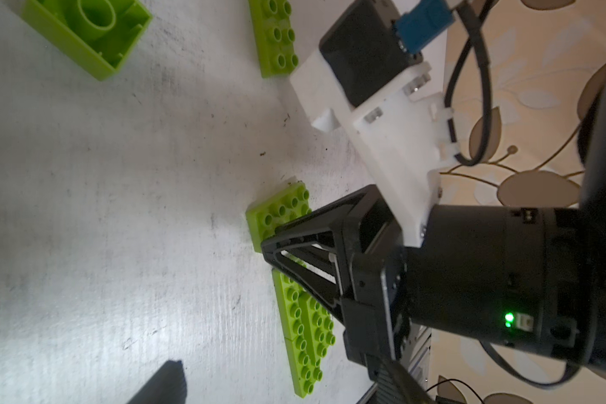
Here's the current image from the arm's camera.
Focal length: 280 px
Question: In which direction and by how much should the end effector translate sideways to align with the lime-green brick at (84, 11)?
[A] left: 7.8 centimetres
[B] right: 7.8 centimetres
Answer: [A] left: 7.8 centimetres

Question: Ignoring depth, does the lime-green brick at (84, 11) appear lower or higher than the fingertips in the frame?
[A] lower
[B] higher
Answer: [B] higher

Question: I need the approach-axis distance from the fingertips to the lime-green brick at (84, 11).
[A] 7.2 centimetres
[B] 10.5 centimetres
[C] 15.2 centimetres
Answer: [A] 7.2 centimetres

